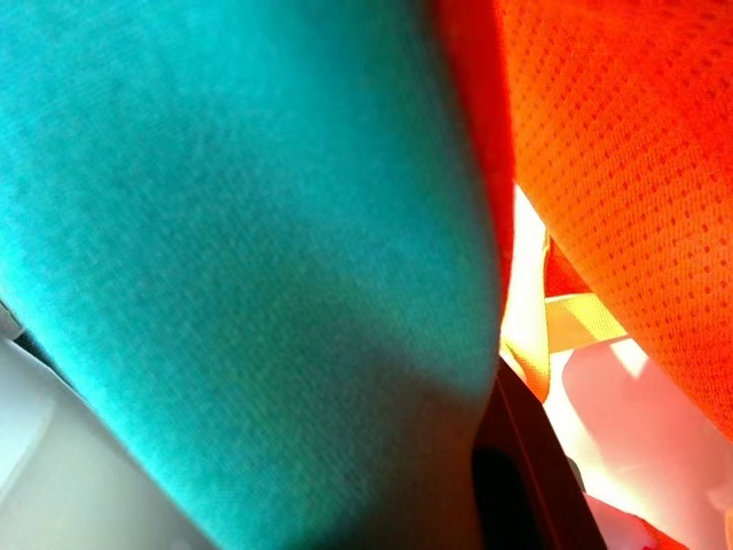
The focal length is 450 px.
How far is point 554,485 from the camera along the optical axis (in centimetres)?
6.2

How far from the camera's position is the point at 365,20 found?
5.2 centimetres

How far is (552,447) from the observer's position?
6.6 cm

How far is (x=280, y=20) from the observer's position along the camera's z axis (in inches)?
2.00

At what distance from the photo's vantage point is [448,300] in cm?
6.0

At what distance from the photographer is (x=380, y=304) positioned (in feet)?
0.191

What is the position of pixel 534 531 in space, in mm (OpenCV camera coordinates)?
(23, 34, 59)

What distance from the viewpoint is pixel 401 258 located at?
0.190ft

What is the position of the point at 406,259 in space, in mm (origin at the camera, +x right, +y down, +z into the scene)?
(6, -2, 58)

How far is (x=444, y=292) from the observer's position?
0.060 meters

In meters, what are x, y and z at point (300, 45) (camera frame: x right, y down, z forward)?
(-0.007, -0.027, 0.052)

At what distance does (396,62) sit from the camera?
0.177 ft
